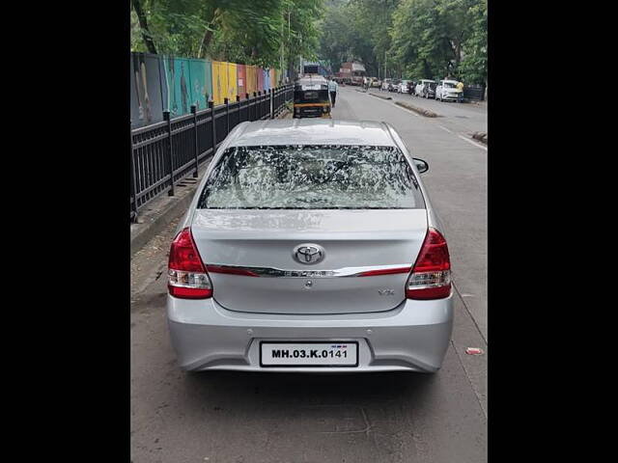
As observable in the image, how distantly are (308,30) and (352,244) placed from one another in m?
43.1

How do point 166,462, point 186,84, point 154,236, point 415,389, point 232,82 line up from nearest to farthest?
point 166,462, point 415,389, point 154,236, point 186,84, point 232,82

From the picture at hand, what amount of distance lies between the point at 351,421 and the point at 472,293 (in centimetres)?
269

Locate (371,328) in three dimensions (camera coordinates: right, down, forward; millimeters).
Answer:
(317, 494, 3449)

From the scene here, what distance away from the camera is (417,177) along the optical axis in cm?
415

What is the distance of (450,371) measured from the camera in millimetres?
4324

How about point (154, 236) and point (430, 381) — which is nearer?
point (430, 381)

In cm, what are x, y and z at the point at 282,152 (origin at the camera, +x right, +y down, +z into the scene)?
(-17, -50, 427)

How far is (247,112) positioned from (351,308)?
1527 centimetres

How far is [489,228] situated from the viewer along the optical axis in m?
8.58

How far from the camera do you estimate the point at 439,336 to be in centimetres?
354

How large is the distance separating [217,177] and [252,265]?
2.88 feet

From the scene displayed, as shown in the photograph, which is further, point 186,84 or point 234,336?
point 186,84

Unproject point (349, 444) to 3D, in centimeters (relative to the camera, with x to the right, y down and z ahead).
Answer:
(20, 108, 342)

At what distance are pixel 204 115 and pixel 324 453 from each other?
31.6 ft

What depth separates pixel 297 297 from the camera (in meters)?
3.46

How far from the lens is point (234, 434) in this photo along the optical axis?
139 inches

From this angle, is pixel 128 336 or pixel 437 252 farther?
pixel 128 336

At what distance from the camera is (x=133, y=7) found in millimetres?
13266

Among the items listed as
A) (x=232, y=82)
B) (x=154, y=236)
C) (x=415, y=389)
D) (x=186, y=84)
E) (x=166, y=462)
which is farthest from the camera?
(x=232, y=82)

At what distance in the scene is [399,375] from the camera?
4.23 m

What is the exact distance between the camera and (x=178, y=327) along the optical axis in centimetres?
355

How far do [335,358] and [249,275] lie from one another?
61 centimetres
